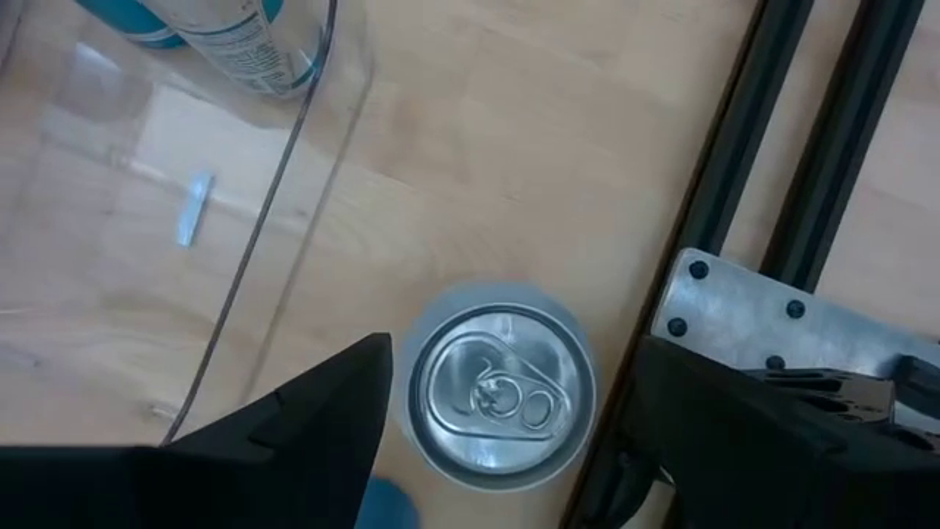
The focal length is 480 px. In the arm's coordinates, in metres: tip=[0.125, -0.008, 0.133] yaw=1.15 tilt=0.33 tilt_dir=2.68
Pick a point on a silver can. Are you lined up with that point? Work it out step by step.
Silver can: at (500, 385)
Where the gripper would land: (509, 329)
Offset right in the picture ≈ -0.002 m
Offset up in the picture ≈ -0.016 m
Picture right, in the arm's axes = (cos(yaw), sin(yaw)) = (cos(1.15), sin(1.15)) = (0.408, 0.913)
Picture up, in the arm's axes = (-sin(yaw), cos(yaw)) = (-0.913, 0.408)
Move = offset right · picture right + offset up · picture up = -0.002 · (0.408, 0.913) + (-0.016) · (-0.913, 0.408) = (0.014, -0.008) m
Target = tip + move = (0.125, -0.008) + (0.014, -0.008) = (0.139, -0.016) m
Length of the move = √(0.014² + (-0.008)²) = 0.016 m
Lined up (within 0.02 m)? 0.016 < 0.02, so yes
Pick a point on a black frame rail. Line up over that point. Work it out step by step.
Black frame rail: at (846, 146)
Where the gripper would land: (509, 329)
Offset right in the picture ≈ 0.190 m
Offset up in the picture ≈ 0.079 m
Picture right, in the arm's axes = (cos(yaw), sin(yaw)) = (cos(1.15), sin(1.15)) = (0.408, 0.913)
Picture up, in the arm's axes = (-sin(yaw), cos(yaw)) = (-0.913, 0.408)
Move = offset right · picture right + offset up · picture up = 0.190 · (0.408, 0.913) + 0.079 · (-0.913, 0.408) = (0.005, 0.206) m
Target = tip + move = (0.125, -0.008) + (0.005, 0.206) = (0.130, 0.198) m
Length of the move = √(0.005² + 0.206²) = 0.206 m
Lined up to begin with (within 0.02 m)? 0.206 ≥ 0.02, so no
